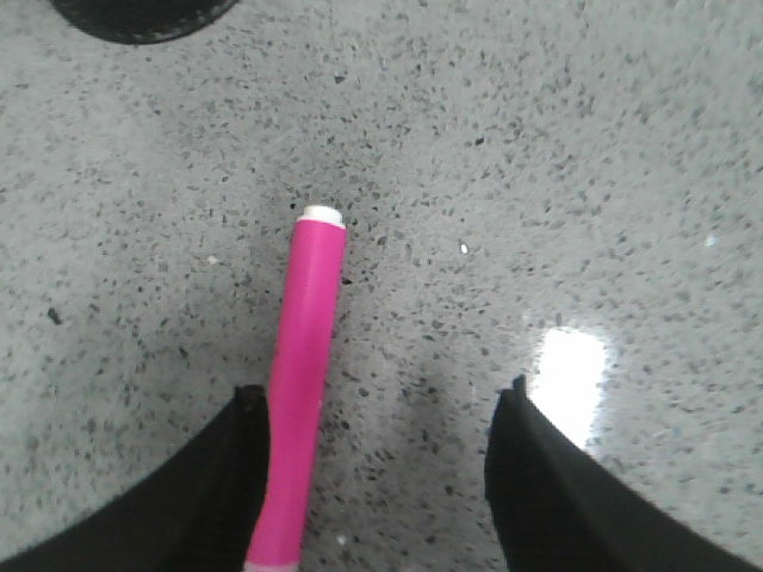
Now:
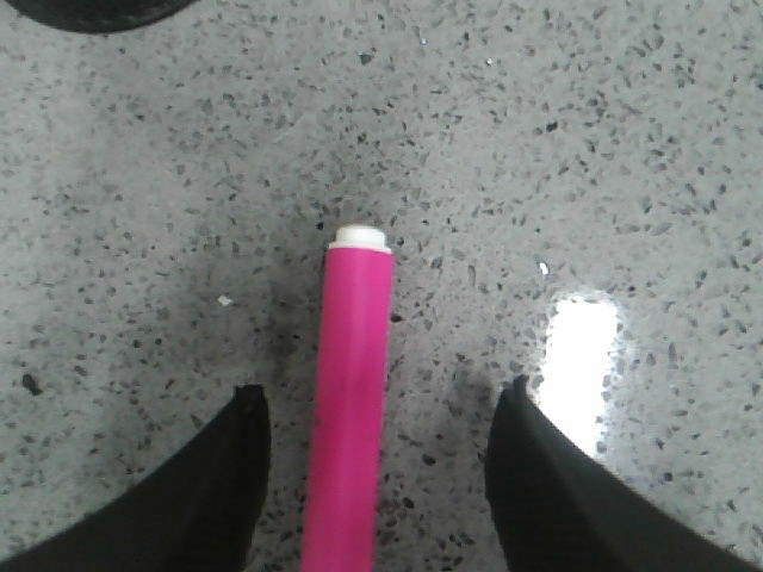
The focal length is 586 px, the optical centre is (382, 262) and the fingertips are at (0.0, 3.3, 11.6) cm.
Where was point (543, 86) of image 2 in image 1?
[475, 110]
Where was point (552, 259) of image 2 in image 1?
[471, 243]
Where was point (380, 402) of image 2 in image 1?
[329, 347]
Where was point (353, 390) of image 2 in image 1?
[305, 329]
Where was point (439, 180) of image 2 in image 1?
[388, 177]
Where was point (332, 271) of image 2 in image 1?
[297, 238]
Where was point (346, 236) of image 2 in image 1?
[310, 212]
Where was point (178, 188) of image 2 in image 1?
[183, 169]
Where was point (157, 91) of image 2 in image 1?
[173, 92]
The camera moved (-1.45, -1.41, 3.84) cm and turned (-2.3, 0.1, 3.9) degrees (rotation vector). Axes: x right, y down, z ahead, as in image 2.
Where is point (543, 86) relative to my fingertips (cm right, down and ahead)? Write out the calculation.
Same point in image 1: (475, 110)
Lens distortion: small
Without the rotation = (475, 110) rotated by (2.3, -0.1, -3.9) degrees = (464, 79)
Shift in x = 464 - 543 = -79 px
Pixels from centre = 464 - 382 = 82 px
Depth = (focal length · move right - pixels from centre · move ahead) / shift = (586 · (-1.45) - 82 · 3.84) / (-79) = (-849.7 - 314.88) / (-79) = -1164.58 / (-79) = 14.7 cm
Right of the camera = (x - centre x) · depth / focal length = (543 - 382) · 14.7 / 586 = 4.0 cm
Down from the camera = (y - centre y) · depth / focal length = (86 - 262) · 14.7 / 586 = -4.4 cm
From the fingertips = (right, down, depth) - fingertips = (4.0, -4.4, 14.7) - (0.0, 3.3, 11.6) = (4.0, -7.7, 3.1) cm
Would closing now pinch that exact spot? no
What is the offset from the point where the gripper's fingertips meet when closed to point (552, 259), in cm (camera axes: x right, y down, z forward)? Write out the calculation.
Same point in image 1: (471, 243)
Lens distortion: small
Without the rotation = (471, 243) rotated by (2.3, -0.1, -3.9) degrees = (468, 213)
Shift in x = 468 - 552 = -84 px
Pixels from centre = 468 - 382 = 86 px
Depth = (focal length · move right - pixels from centre · move ahead) / shift = (586 · (-1.45) - 86 · 3.84) / (-84) = (-849.7 - 330.24) / (-84) = -1179.94 / (-84) = 14.0 cm
Right of the camera = (x - centre x) · depth / focal length = (552 - 382) · 14.0 / 586 = 4.1 cm
Down from the camera = (y - centre y) · depth / focal length = (259 - 262) · 14.0 / 586 = -0.1 cm
From the fingertips = (right, down, depth) - fingertips = (4.1, -0.1, 14.0) - (0.0, 3.3, 11.6) = (4.1, -3.4, 2.4) cm
Would closing now pinch that exact spot? no
